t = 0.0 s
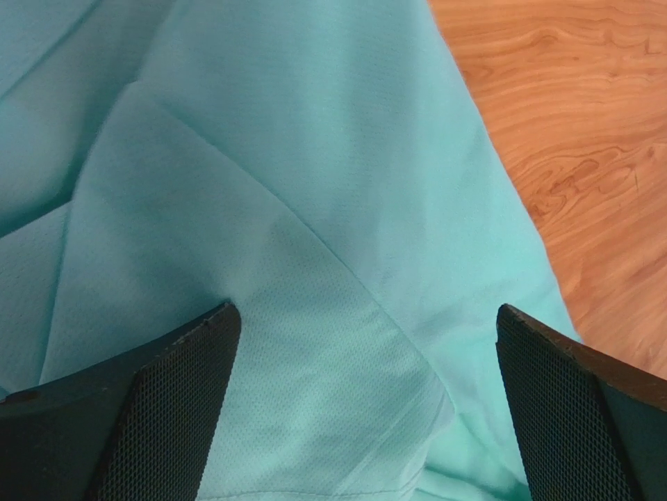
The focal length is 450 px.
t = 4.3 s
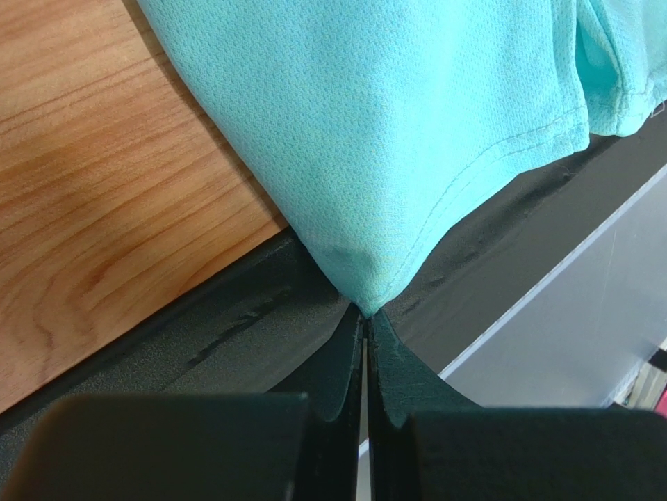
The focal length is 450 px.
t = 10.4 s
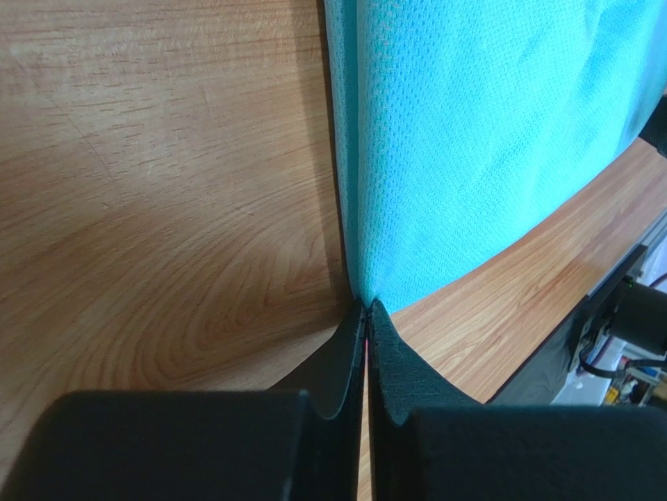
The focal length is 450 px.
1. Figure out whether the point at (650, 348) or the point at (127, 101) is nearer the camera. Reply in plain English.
Closer: the point at (127, 101)
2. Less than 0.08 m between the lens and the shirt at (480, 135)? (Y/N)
N
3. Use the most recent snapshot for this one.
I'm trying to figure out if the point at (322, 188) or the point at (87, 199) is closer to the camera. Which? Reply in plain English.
The point at (87, 199) is nearer the lens.
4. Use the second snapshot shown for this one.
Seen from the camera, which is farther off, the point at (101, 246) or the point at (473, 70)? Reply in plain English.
The point at (473, 70) is further.
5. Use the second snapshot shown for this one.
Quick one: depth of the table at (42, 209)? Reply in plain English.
That's 0.093 m.
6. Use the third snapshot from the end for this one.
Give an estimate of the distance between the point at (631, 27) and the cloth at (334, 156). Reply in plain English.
Estimated: 0.214 m.
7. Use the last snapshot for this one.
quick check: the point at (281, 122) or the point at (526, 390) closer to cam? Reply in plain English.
It's the point at (281, 122).
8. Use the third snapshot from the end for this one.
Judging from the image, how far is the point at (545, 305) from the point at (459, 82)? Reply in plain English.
Approximately 0.162 m.
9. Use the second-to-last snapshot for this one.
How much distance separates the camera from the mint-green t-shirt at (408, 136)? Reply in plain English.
The camera is 0.120 m from the mint-green t-shirt at (408, 136).
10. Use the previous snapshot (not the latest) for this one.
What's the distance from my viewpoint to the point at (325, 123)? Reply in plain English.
About 0.107 m from the camera.
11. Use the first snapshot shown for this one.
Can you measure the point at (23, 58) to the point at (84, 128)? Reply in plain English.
Estimated: 0.018 m.
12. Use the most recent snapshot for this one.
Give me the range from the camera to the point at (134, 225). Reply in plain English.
The camera is 0.090 m from the point at (134, 225).
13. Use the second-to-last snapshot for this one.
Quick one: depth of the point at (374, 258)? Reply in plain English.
It's 0.126 m away.
